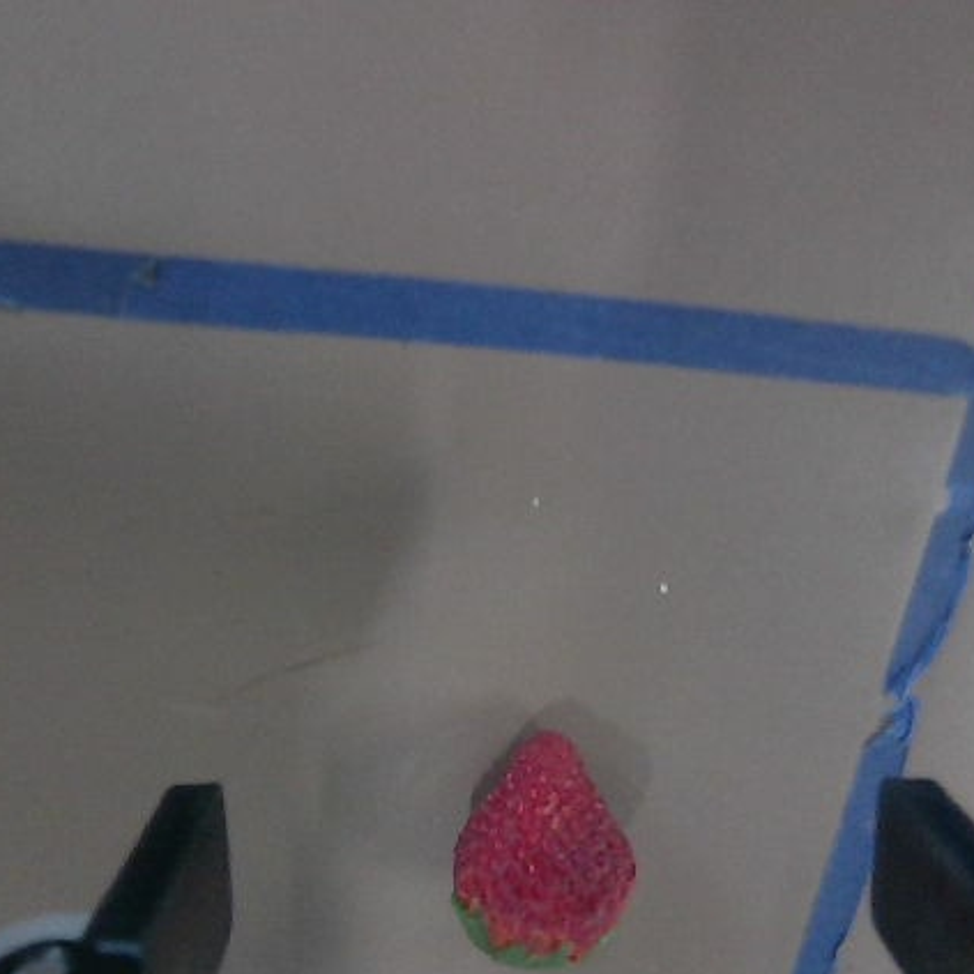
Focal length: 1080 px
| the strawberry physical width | 2.9 centimeters |
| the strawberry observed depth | 17.8 centimeters |
